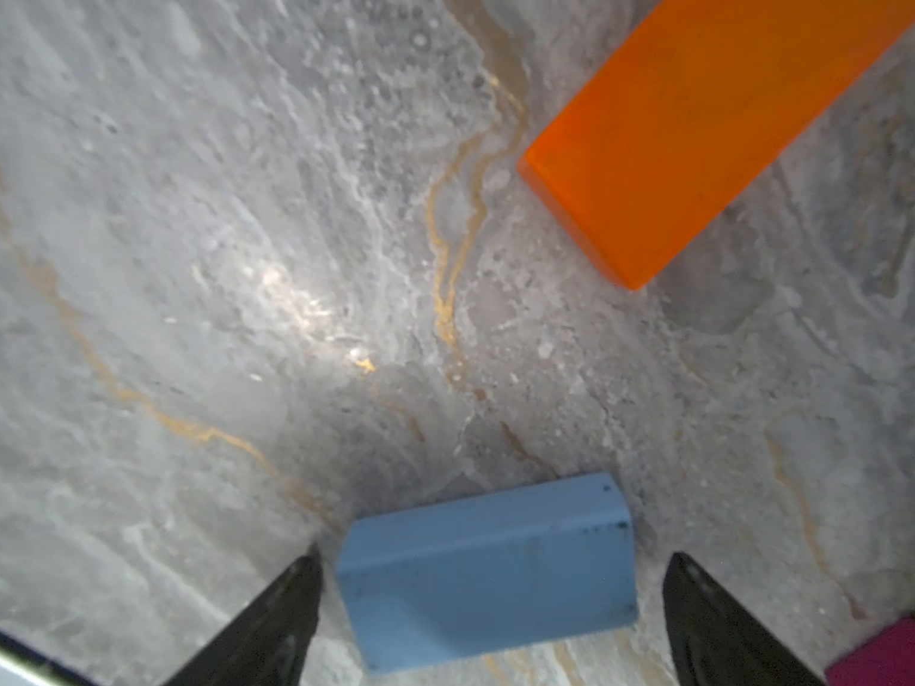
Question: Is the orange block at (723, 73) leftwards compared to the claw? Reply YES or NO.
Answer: NO.

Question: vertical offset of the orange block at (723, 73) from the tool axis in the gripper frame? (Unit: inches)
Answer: Shift 3.8 in up.

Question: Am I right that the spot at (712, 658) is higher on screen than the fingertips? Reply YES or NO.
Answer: NO.

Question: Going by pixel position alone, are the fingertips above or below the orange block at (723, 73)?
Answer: In the picture, the fingertips are below the orange block at (723, 73).

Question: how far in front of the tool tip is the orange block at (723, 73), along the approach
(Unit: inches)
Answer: Around 0.4 in forward.

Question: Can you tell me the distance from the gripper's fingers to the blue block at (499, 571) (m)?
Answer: My estimate: 0.017 m.

